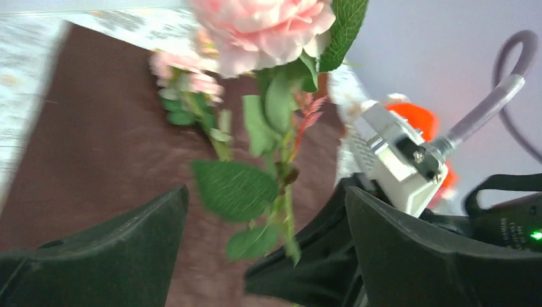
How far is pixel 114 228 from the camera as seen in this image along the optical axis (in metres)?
0.09

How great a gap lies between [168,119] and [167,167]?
0.09 meters

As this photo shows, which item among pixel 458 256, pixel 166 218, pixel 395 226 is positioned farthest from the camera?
pixel 166 218

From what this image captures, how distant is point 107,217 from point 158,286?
307 mm

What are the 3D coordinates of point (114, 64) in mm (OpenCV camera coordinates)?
(-255, -148, 439)

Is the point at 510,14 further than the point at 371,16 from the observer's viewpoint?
No

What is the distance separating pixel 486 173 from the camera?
0.74m

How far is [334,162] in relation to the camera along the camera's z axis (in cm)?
64.1

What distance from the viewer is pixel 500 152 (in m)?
0.70

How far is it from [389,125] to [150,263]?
0.486 ft

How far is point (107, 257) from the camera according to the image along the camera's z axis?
75 mm

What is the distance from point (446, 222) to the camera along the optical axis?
213mm

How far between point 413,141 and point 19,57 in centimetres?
49.3

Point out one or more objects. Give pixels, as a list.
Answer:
- leaves (236,188)

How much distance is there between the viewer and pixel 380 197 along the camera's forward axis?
0.635 ft

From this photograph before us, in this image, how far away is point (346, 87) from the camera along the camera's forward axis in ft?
2.55

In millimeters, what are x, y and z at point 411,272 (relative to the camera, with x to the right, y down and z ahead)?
(41, 35, 81)

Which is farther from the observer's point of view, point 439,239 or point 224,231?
point 224,231
